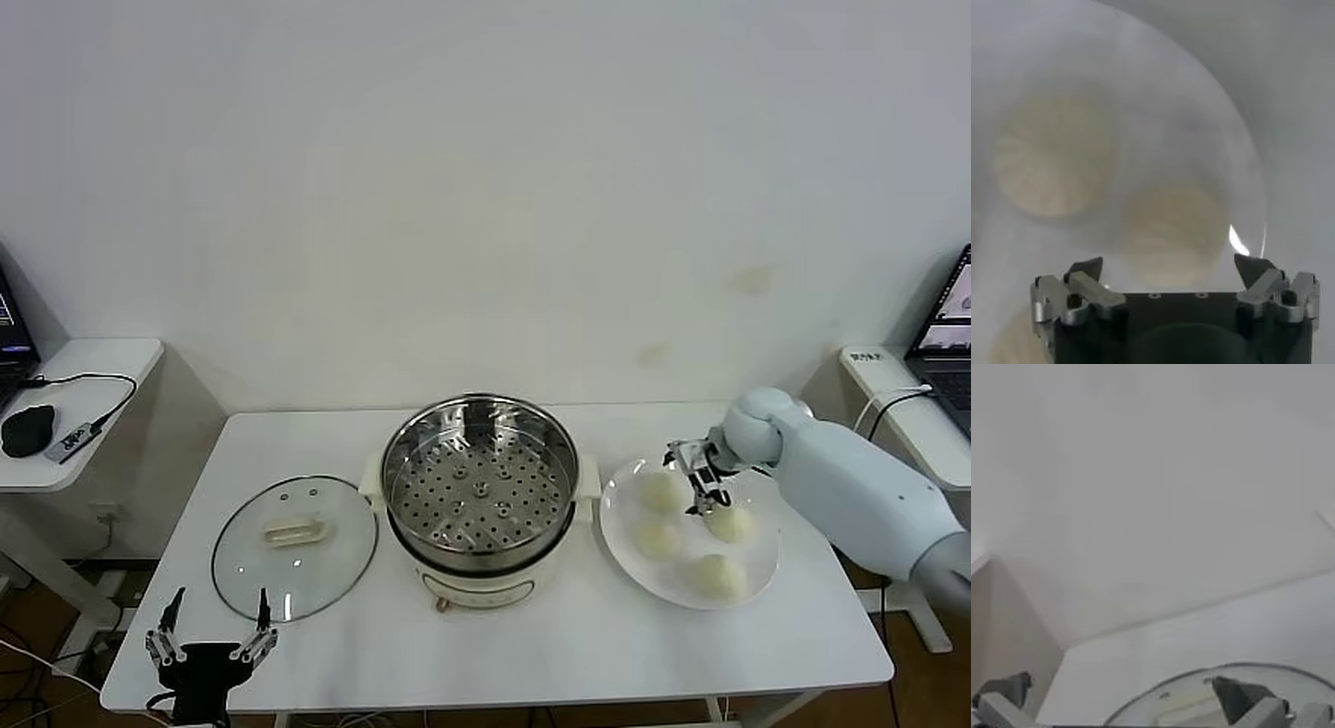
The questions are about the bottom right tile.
Looking through the camera, the point at [1159, 371] is about 0.670 m away.
Along the camera's viewing axis, the point at [1143, 640] is 0.709 m out.
The image puts the point at [1308, 381] at a depth of 0.658 m.
The actual distance between the point at [1284, 403] and the point at [1308, 381] is close to 0.039 m.
The range from the camera to the point at [1165, 465] is 0.700 m.
The 3D distance between the point at [1143, 640] and the point at [1125, 520] comes to 0.185 m.
The camera sees the point at [1098, 436] at a depth of 0.698 m.
